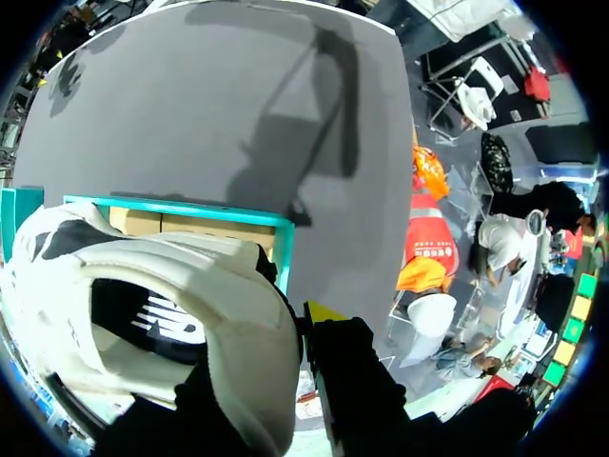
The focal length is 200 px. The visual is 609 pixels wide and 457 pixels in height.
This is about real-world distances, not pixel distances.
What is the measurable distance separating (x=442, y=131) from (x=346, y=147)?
1554 mm

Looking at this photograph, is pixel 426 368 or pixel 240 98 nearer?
pixel 240 98

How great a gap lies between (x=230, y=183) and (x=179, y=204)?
0.129 meters

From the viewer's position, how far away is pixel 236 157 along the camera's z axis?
32.8cm

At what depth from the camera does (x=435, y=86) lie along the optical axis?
1155 mm

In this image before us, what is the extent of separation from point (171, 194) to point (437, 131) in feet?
5.973

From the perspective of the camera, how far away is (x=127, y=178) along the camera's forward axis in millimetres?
291

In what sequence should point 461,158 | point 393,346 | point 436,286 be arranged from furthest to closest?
point 461,158
point 393,346
point 436,286

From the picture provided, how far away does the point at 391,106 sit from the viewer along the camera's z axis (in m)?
0.366

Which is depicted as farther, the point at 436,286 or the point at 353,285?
the point at 436,286

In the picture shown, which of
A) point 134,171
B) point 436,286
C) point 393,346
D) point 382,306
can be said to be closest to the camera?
point 134,171

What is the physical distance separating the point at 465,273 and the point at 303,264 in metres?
1.934

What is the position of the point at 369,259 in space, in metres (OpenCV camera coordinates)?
(0.150, 0.067, 0.389)

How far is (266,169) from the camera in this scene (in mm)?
339

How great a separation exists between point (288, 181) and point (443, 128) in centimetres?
175.0

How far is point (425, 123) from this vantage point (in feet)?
3.984

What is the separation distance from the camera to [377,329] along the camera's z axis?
0.415 m

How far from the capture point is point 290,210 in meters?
0.353

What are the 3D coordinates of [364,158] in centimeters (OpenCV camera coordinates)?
(13.6, -13.4, 36.6)

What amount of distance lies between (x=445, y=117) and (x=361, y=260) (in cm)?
183.4

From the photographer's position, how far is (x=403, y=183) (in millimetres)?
387

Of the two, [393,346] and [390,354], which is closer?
[390,354]

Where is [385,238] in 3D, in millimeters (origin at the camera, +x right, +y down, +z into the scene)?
(187, 25, 391)
